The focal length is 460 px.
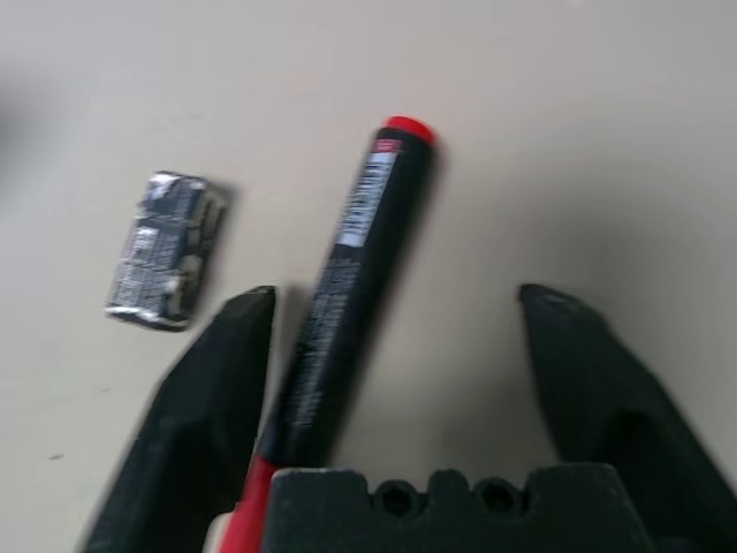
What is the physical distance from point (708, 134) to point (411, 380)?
0.107 metres

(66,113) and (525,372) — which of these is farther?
(66,113)

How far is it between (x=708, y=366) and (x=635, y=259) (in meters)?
0.032

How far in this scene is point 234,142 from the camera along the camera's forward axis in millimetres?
142

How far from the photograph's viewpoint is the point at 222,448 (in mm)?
80

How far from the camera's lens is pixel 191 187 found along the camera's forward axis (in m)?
0.125

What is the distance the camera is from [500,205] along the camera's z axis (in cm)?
12.8

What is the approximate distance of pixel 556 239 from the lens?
124 mm

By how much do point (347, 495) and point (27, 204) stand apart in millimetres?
147

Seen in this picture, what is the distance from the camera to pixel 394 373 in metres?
0.122

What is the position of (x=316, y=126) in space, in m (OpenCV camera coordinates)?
(-0.014, -0.046, 0.140)

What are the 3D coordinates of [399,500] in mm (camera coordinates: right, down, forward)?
(5, 32, 64)

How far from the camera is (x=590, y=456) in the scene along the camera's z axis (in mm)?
85

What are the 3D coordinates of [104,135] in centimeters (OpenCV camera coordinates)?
(-8.4, -4.6, 14.8)

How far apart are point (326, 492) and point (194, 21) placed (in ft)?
0.515

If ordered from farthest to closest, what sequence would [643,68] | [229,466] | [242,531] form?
[643,68] > [242,531] > [229,466]

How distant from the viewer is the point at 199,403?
3.05 inches

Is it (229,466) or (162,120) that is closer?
(229,466)

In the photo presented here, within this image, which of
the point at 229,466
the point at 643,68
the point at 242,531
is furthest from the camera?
the point at 643,68

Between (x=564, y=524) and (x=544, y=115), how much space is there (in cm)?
11.2

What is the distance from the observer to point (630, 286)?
119 millimetres

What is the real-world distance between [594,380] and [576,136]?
77 mm

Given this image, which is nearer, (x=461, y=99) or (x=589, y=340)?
(x=589, y=340)
